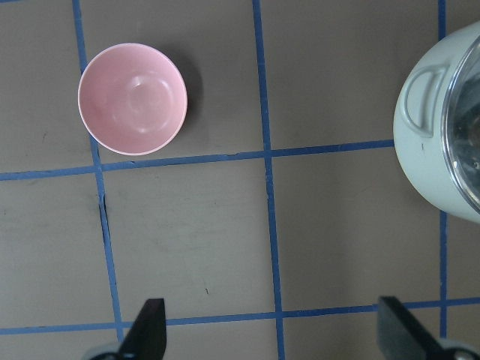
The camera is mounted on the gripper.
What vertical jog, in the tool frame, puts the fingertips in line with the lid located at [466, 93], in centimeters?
In the gripper frame, the vertical correction needed to align with the lid located at [466, 93] is 12.7 cm up.

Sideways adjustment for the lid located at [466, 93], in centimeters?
21.8 cm to the right to line up with the lid located at [466, 93].

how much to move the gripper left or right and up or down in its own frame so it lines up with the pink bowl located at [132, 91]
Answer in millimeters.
Aligning the claw with the pink bowl located at [132, 91] in the gripper frame takes 161 mm to the left and 145 mm up.

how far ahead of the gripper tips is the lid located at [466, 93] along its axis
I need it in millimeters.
Estimated 209 mm.

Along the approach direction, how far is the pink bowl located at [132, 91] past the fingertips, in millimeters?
Still 326 mm.

